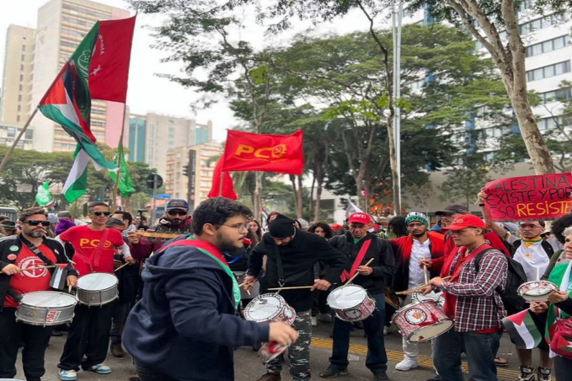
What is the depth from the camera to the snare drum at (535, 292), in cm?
365.0
